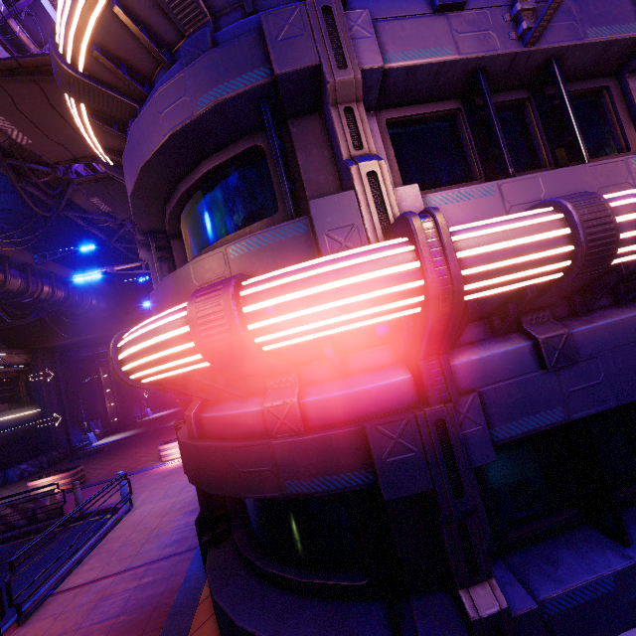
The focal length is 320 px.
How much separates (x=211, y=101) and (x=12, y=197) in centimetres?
3393

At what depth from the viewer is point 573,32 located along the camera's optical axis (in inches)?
171

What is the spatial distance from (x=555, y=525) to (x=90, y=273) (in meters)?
11.9

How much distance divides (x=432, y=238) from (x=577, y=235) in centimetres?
141

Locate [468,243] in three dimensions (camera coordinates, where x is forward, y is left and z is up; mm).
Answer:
(2887, -1367, 672)

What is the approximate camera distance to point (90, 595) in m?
6.63

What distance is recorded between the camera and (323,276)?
9.24ft

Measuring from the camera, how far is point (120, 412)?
3800cm

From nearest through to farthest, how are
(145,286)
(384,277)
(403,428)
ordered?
1. (384,277)
2. (403,428)
3. (145,286)

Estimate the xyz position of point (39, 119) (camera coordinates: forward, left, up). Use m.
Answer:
(9.75, 8.55, 6.08)

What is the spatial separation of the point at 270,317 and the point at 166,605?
21.0 ft

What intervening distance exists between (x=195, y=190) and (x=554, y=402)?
572 cm

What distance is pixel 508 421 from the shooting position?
3.63 m

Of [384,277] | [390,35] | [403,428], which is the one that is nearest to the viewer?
[384,277]

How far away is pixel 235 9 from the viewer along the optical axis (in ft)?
13.6

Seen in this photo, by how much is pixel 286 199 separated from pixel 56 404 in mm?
33953

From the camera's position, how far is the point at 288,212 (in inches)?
148

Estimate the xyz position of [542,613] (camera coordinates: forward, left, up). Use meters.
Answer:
(3.43, -2.42, -3.19)

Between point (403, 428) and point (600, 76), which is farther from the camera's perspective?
point (600, 76)

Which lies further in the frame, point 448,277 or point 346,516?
point 346,516

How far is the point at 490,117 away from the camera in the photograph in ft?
14.0

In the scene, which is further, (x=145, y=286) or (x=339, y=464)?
(x=145, y=286)

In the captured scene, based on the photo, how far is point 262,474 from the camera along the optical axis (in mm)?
3699
